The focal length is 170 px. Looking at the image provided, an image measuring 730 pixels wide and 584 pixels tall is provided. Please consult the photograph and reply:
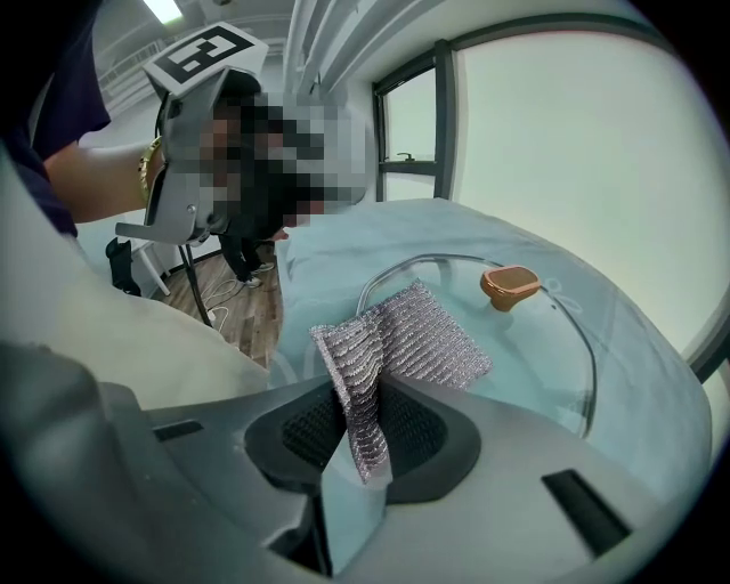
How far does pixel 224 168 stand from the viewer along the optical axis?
0.267ft

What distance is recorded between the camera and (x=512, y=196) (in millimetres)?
681

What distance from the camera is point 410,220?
1.555 ft

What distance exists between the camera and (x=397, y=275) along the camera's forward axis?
0.256 m

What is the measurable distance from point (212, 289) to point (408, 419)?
2.373 m

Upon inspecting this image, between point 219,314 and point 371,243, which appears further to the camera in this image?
point 219,314

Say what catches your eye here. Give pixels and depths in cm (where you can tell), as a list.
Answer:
- knob (509,283): 12.2 cm
- silver-grey mesh scrub cloth (416,337)
- glass (536,365)

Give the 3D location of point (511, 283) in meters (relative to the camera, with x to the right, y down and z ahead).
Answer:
(0.129, -0.007, 0.122)

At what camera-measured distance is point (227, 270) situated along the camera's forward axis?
191.2 cm

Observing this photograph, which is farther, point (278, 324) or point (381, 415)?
point (278, 324)

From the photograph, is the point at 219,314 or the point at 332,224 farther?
the point at 219,314

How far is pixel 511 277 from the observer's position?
12.8 centimetres

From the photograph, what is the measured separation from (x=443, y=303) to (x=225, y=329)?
1.618 metres

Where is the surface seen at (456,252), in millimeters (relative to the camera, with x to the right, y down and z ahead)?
(186, -77, 312)

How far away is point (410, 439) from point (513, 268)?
174 mm

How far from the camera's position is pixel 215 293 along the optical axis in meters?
1.565

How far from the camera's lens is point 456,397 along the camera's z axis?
65 millimetres

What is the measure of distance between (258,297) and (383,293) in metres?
1.627
